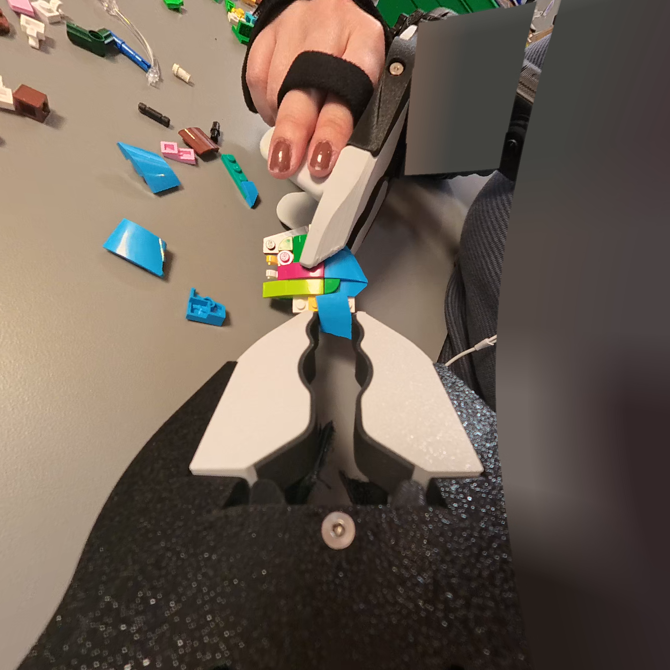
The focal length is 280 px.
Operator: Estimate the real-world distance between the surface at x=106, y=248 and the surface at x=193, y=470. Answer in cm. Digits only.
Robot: 10.9
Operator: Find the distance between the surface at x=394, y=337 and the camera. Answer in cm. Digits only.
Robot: 10.8
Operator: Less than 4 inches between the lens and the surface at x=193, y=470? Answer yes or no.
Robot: Yes.
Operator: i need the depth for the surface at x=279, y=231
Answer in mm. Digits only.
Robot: 183
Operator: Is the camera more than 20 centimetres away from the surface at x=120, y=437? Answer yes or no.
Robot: No.
